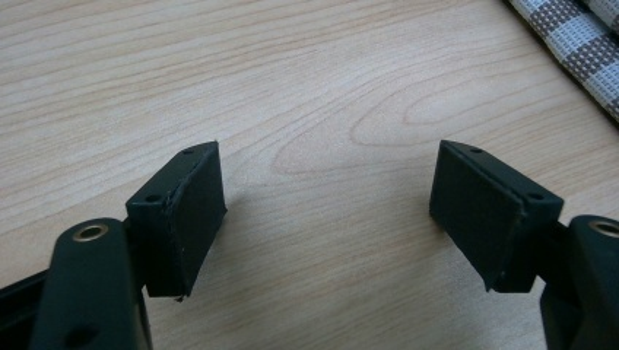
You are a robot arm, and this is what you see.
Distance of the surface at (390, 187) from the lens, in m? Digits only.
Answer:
0.109
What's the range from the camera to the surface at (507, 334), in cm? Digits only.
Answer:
9.0
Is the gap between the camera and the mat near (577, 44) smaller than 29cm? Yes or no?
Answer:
yes
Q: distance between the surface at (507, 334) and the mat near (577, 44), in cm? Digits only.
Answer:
10.9
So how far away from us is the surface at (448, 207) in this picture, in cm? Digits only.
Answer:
8.3
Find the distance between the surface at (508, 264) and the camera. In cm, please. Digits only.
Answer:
6.1
